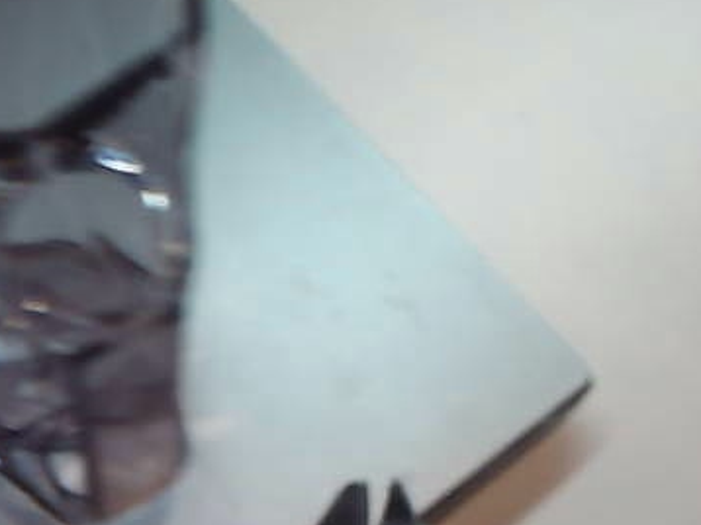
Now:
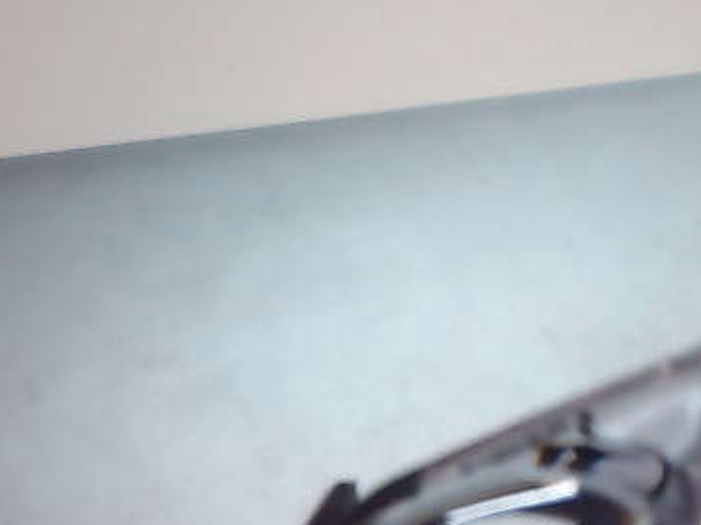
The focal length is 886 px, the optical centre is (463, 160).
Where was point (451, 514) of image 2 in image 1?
out of view
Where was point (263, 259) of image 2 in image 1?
out of view
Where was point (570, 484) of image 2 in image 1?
out of view
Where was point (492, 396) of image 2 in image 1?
out of view
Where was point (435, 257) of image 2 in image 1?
out of view
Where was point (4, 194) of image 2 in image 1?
out of view
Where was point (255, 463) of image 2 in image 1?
out of view
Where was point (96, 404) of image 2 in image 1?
out of view
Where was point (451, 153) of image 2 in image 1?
out of view
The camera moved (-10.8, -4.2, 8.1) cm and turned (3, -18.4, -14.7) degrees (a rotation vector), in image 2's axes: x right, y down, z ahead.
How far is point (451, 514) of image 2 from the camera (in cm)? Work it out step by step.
Same point in image 1: out of view, so can't triangulate
Depth by eye ~ 15.5 cm
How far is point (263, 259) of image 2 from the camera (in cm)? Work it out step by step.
Same point in image 1: out of view, so can't triangulate
Depth by eye ~ 18.8 cm
